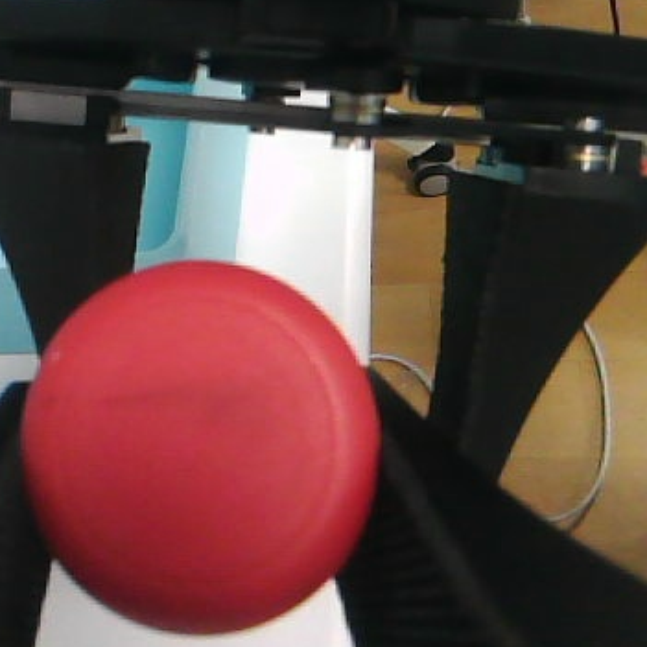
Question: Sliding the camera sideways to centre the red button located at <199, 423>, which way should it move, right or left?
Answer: left

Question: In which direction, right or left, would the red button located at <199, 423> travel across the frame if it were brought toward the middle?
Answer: right

